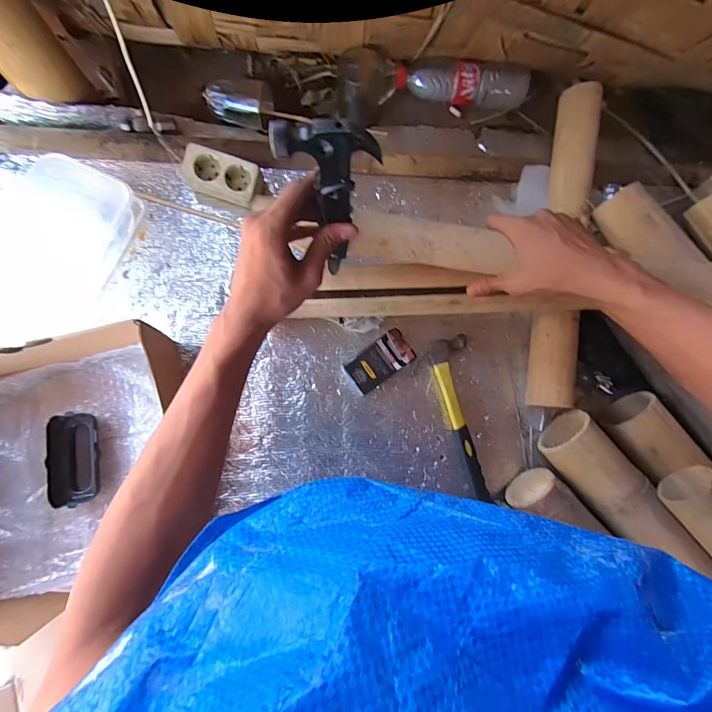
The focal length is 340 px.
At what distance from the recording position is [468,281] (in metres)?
0.430

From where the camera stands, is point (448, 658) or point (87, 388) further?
point (87, 388)

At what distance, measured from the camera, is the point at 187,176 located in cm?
48.6

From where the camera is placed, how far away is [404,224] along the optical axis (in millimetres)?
385

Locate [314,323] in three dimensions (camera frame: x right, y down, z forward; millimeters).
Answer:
(-64, -50, 519)

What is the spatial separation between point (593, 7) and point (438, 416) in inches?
24.05

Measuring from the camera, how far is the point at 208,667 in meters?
0.141

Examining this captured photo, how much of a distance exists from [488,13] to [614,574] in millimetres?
682

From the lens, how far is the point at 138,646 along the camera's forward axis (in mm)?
143

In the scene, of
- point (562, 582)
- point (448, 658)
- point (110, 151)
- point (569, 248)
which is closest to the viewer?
point (448, 658)

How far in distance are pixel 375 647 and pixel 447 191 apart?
0.613 meters

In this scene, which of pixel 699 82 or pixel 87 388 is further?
pixel 699 82

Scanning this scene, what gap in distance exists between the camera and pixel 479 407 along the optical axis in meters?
0.529

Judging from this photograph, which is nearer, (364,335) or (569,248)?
(569,248)

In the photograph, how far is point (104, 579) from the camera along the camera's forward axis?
23.0 cm

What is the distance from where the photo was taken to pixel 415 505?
224mm

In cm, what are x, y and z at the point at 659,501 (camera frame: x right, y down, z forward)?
(39.6, 19.0, 44.6)

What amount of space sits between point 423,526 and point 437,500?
4.1 cm

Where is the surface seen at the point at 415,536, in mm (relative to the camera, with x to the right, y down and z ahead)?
(32, 97, 183)

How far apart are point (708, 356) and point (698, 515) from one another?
298 mm

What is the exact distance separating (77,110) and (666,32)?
2.813 ft

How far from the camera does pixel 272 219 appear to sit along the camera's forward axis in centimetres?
26.6

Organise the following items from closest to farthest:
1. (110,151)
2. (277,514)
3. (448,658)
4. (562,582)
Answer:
(448,658), (562,582), (277,514), (110,151)
